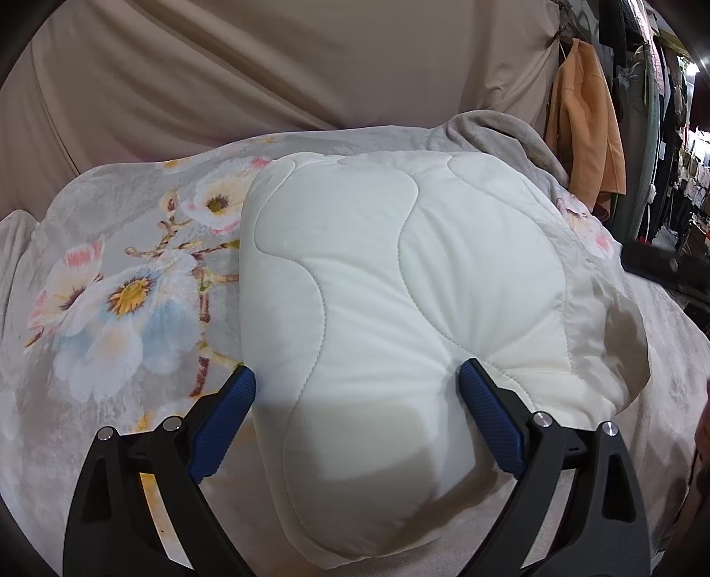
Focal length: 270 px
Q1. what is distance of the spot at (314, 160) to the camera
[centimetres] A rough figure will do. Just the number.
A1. 20

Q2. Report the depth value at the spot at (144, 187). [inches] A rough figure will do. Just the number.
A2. 15

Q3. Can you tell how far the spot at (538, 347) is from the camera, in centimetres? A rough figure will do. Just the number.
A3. 11

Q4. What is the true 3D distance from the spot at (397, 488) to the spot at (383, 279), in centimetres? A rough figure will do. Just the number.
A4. 9

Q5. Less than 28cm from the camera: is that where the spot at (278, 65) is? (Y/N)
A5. N

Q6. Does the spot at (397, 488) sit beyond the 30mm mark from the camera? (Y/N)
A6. Y

